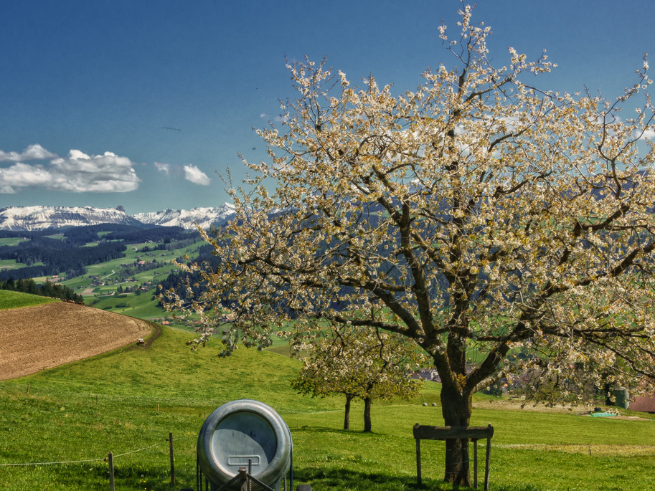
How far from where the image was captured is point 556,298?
1742cm

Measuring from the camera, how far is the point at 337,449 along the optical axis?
3502cm

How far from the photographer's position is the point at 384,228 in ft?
63.6

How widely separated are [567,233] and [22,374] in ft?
239

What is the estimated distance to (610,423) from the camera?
265 ft

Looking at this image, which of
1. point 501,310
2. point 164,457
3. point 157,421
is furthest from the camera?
point 157,421

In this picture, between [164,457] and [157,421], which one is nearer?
[164,457]

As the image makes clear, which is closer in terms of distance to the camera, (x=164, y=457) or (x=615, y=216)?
(x=615, y=216)

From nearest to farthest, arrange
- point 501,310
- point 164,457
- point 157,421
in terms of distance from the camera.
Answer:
point 501,310
point 164,457
point 157,421

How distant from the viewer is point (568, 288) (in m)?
17.1

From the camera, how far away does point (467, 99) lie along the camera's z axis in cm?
2131

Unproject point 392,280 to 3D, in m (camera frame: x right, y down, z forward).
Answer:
(2.33, 1.33, 20.92)

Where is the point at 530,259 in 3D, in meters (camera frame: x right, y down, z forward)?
(5.94, 0.46, 17.06)

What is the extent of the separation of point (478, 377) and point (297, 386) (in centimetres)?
3775

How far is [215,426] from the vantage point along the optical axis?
1257 centimetres

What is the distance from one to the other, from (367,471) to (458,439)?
17.9 ft

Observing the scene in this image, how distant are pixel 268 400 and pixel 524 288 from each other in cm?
6148

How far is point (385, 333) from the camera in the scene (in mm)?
22233

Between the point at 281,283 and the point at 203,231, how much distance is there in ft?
12.2

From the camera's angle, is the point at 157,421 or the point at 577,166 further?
the point at 157,421

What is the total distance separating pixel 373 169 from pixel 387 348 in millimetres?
6739

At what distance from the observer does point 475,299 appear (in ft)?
60.4

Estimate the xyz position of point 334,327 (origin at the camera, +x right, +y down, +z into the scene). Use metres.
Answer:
(0.23, 3.03, 20.53)
